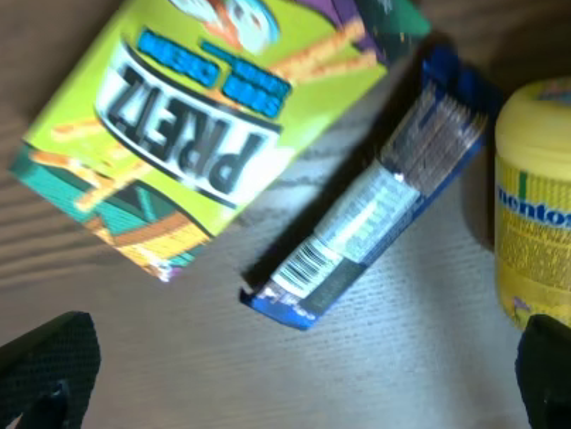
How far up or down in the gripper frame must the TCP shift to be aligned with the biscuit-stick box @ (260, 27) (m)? 0.049 up
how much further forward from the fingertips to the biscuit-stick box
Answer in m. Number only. 0.086
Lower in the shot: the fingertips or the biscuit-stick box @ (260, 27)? the fingertips
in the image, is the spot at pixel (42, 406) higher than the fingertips no
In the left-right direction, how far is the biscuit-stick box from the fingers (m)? 0.013 to the left
